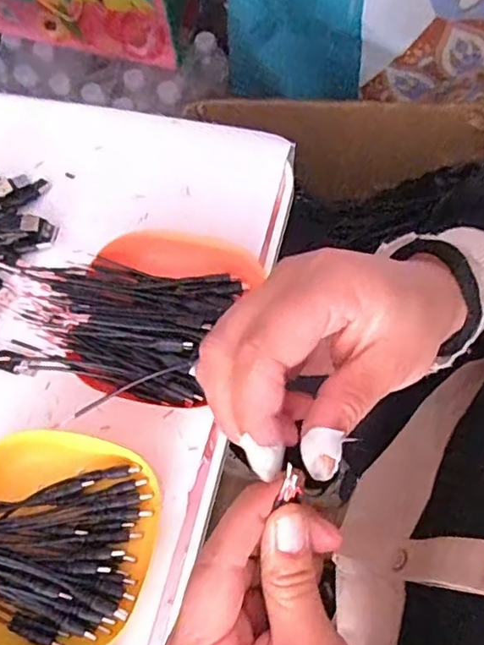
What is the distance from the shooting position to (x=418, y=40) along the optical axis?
2.295 ft

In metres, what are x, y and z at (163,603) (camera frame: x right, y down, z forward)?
(-0.050, 0.187, 0.370)

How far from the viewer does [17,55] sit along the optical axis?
0.994 m

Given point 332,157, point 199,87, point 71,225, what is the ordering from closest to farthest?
1. point 71,225
2. point 332,157
3. point 199,87

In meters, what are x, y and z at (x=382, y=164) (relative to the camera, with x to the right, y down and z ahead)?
(0.210, -0.222, 0.874)

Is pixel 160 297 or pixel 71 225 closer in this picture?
pixel 160 297

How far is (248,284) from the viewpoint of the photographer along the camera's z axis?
462mm

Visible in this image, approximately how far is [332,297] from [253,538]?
0.092 meters

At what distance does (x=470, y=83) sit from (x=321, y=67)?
184 mm

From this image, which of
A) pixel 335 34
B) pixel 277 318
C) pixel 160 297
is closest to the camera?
pixel 277 318

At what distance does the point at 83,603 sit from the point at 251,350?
0.248 metres

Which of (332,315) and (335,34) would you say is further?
(335,34)

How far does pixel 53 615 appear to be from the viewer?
357mm

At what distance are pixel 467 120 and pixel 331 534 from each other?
0.698m

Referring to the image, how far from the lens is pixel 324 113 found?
834 mm

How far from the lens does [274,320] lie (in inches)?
8.17

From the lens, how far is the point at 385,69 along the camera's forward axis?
2.457 ft

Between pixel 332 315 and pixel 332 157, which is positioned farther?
pixel 332 157

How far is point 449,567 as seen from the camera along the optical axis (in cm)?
26.1

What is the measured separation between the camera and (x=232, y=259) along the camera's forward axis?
464 millimetres

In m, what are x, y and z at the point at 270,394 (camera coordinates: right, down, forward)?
(0.011, 0.027, 0.204)

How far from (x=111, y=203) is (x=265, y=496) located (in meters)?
0.366

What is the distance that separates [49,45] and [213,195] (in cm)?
61.7
